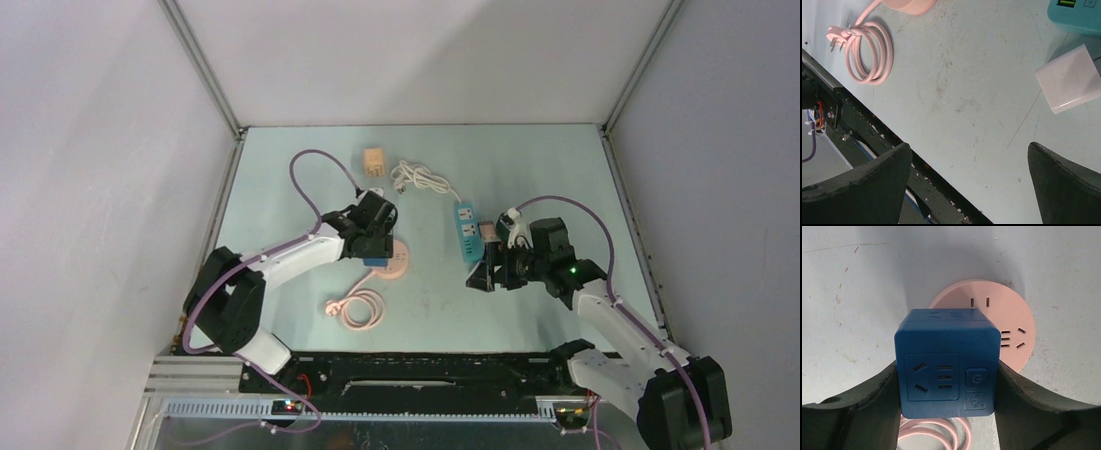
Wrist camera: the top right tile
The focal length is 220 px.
Which way must you shift to be aligned with the teal power strip at (1089, 14): left or right? Reply in plain English. That's right.
Does the white charger at (1071, 78) lie closer than 20cm to the tips of the claw? Return a boolean. true
Ignoring left-right and up-down, how far ahead of the fingers along the gripper's axis is the teal power strip at (1089, 14)? Reply in plain English. 7.3cm or so.
